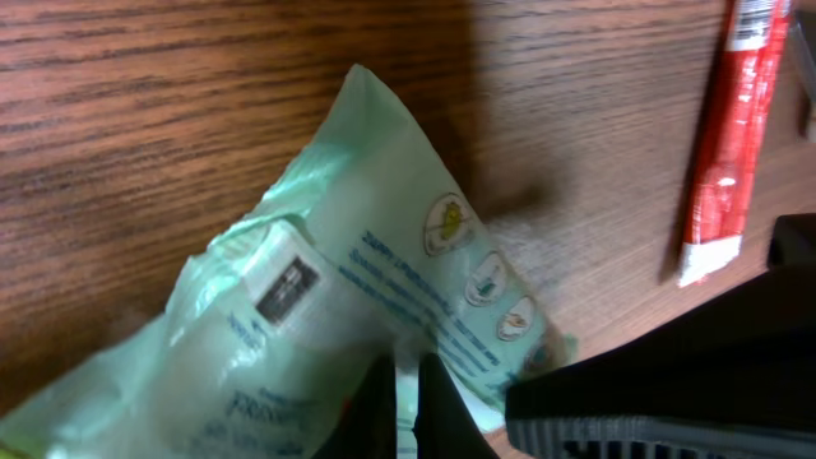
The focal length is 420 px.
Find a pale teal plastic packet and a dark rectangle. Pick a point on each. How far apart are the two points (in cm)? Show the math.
Pale teal plastic packet: pixel (358, 273), depth ≈ 7.7 cm
Dark rectangle: pixel (298, 276), depth ≈ 7.4 cm
Difference in the image plane ≈ 1.0 cm
Depth difference = 7.7 - 7.4 = 0.3 cm
Total distance = √(difference in the image plane² + depth difference²) = √(1.0² + 0.3²) = 1.0 cm
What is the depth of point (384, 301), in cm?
8.2
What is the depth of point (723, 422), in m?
0.079
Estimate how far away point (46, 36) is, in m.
0.061
